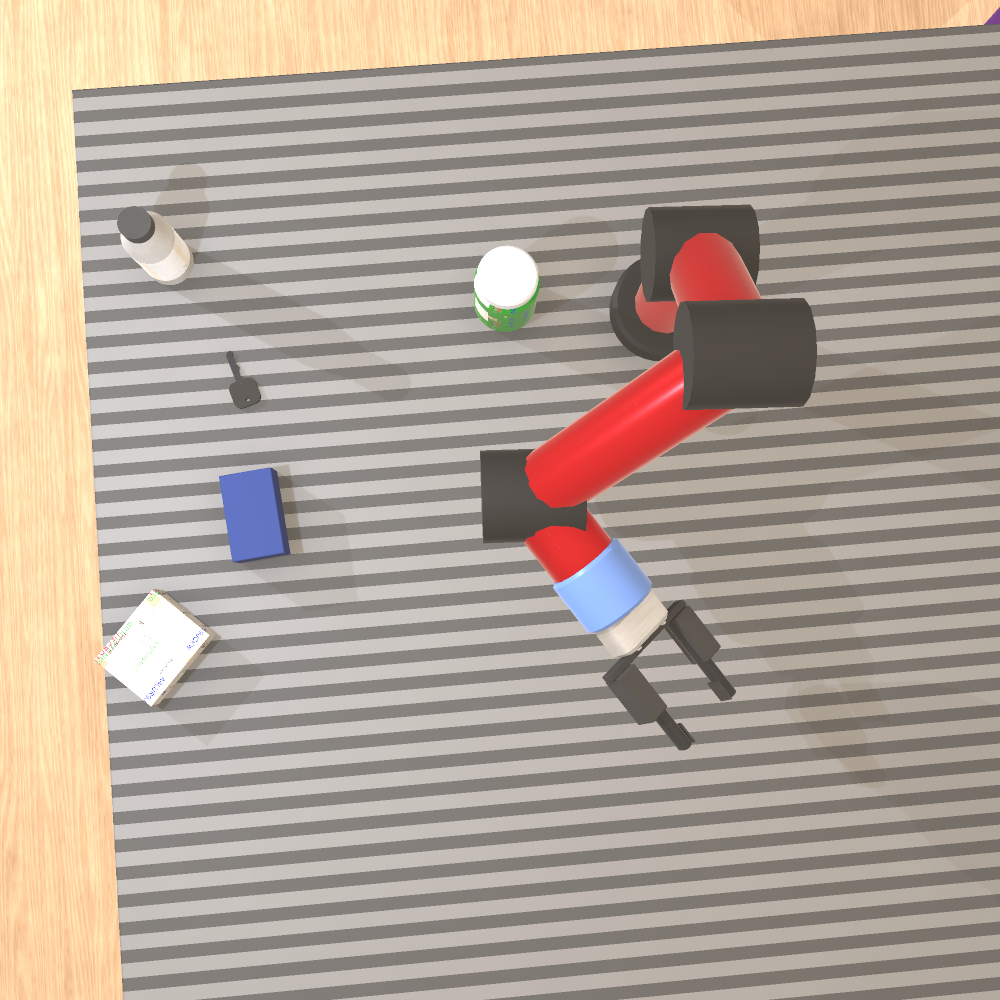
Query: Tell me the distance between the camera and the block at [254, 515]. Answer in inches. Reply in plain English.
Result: That's 41.1 in.
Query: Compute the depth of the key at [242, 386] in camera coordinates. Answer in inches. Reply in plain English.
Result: Its depth is about 42.9 in.
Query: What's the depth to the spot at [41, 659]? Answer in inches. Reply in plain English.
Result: The depth is 68.2 in.
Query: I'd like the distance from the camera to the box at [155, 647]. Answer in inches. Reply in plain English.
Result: I'd estimate 41.0 in.
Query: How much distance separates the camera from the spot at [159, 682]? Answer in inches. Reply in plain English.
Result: 40.9 in or so.
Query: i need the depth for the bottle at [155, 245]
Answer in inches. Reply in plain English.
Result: I'd estimate 39.6 in.
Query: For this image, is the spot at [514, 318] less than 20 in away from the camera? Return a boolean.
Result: False
